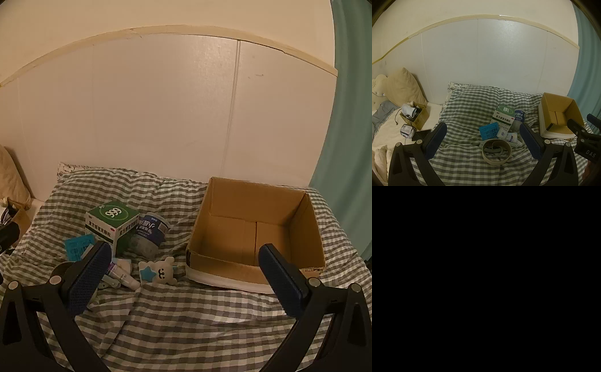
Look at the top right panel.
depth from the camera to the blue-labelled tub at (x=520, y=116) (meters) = 0.339
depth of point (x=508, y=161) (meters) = 0.196
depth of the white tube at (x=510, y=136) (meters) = 0.265
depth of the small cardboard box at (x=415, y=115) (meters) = 0.443
